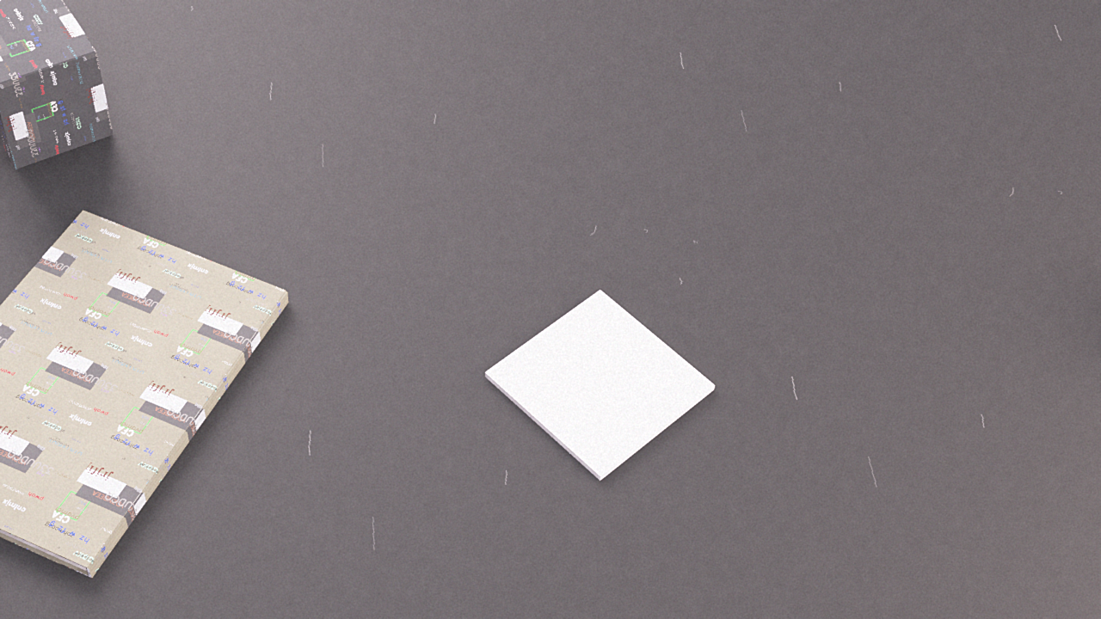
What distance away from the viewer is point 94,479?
2.793 feet

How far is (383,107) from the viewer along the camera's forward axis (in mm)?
1060

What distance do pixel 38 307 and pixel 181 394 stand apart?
0.353ft

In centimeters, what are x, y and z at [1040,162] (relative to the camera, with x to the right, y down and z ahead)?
(33.4, -10.1, 107.3)

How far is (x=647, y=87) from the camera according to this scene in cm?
109.1

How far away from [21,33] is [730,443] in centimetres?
50.1

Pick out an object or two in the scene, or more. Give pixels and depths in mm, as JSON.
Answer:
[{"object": "tile", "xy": [599, 383], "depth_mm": 924}]

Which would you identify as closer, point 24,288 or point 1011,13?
point 24,288

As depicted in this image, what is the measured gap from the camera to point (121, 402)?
0.88 meters

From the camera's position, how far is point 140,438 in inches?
34.23

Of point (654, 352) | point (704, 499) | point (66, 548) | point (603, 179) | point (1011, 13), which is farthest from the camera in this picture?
point (1011, 13)

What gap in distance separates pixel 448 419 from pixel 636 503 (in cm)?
11.9

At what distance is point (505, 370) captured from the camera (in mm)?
925

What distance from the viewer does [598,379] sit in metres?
0.93

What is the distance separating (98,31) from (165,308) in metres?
0.26

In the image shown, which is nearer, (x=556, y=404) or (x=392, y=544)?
(x=392, y=544)

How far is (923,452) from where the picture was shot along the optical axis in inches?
36.02

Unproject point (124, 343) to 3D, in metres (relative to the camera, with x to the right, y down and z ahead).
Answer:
(-0.246, 0.020, 0.909)
